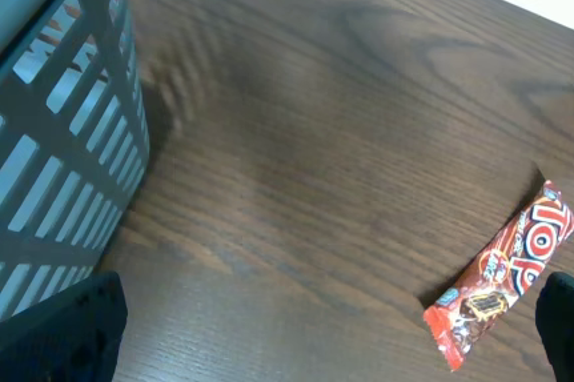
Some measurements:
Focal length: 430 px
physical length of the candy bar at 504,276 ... 163 mm.
